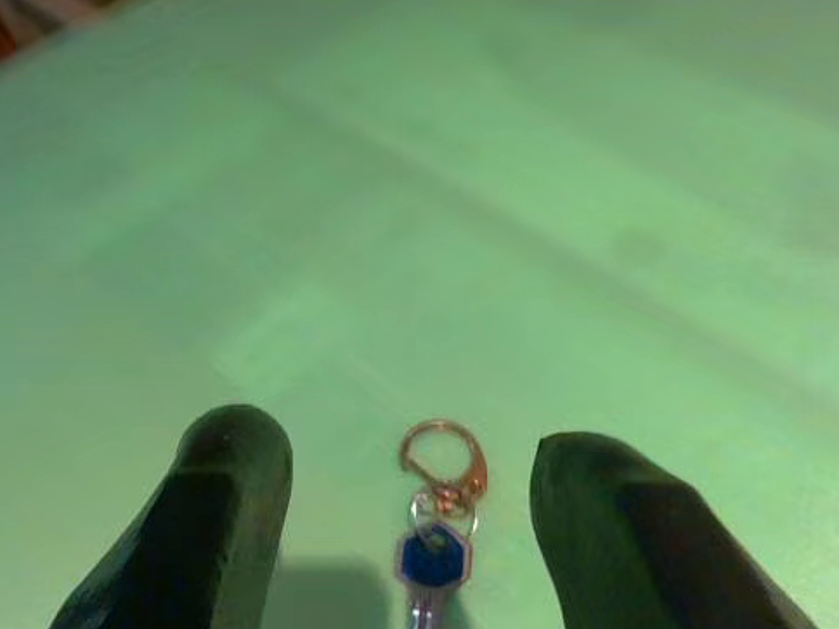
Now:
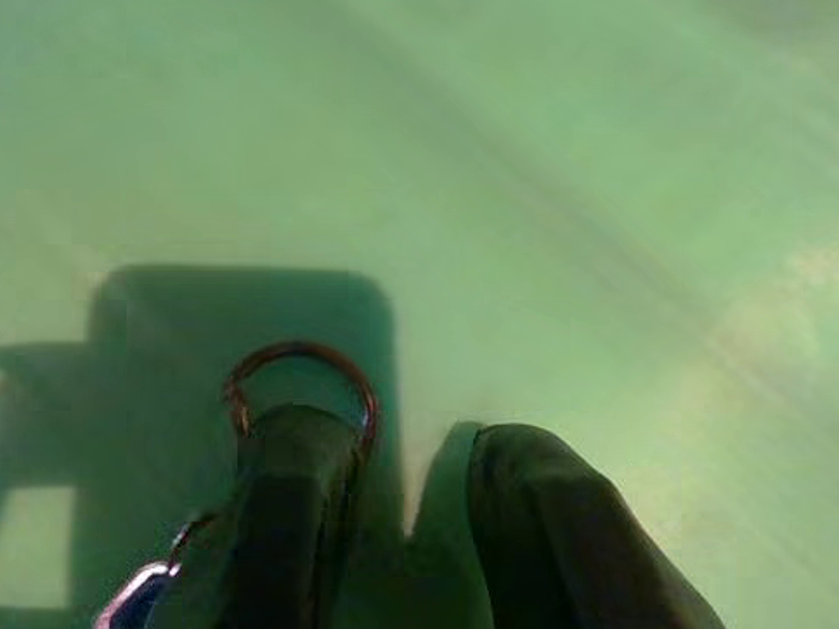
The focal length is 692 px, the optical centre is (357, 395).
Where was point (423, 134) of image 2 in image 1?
[655, 307]
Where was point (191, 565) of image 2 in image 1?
on the gripper
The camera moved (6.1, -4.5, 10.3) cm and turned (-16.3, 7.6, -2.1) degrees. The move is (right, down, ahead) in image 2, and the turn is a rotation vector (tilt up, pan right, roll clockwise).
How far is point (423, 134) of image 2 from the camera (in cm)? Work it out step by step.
Same point in image 1: (655, 307)
Lens distortion: small
With the camera's turn undone = (655, 307) rotated by (16.3, -7.6, 2.1) degrees = (576, 113)
Disparity in x = 576 − 423 = 153 px
Pixels from centre = 576 − 357 = 219 px
Depth = (focal length × move right − pixels from centre × move ahead) ÷ disparity = (692 × 6.1 − 219 × 10.3) ÷ 153 = (4221.2 − 2255.7) ÷ 153 = 1965.5 ÷ 153 = 12.8 cm
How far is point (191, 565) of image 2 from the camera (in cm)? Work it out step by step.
Same point in image 1: it moves with the camera, so can't triangulate
Depth ≈ 6.7 cm
